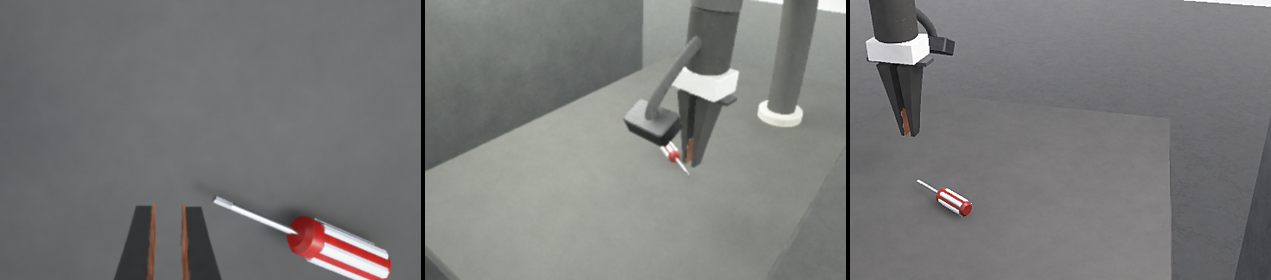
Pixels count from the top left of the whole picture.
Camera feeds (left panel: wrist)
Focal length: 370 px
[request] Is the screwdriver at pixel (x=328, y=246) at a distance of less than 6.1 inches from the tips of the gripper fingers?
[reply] Yes
